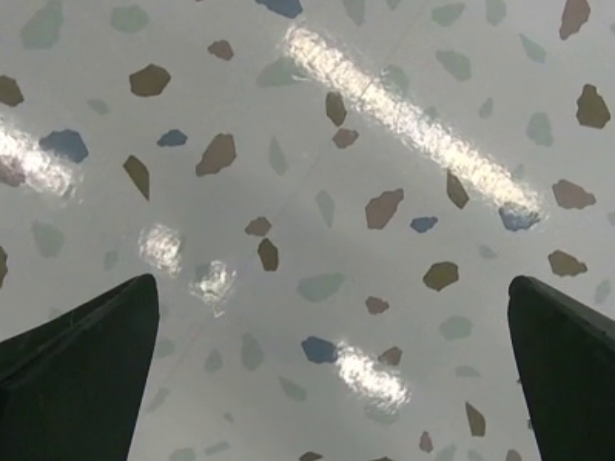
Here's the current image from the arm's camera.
Between the spot at (517, 299) and the spot at (147, 434), the one closer to the camera is the spot at (517, 299).
Measured point to point, the spot at (147, 434) and the spot at (517, 299) are 18.3 centimeters apart.
The depth of the spot at (520, 199) is 25.9 centimeters.
